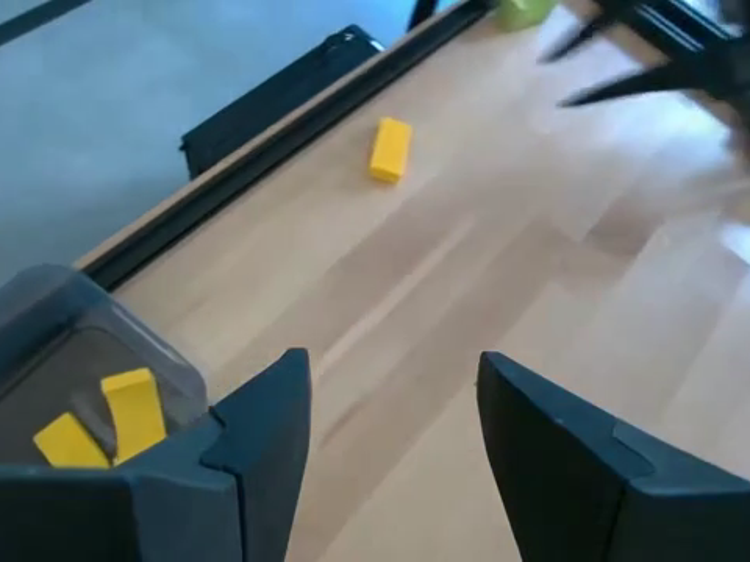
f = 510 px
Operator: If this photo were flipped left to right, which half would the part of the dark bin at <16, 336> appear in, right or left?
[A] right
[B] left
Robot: A
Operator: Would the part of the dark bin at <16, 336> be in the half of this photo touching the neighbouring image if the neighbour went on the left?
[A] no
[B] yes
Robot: B
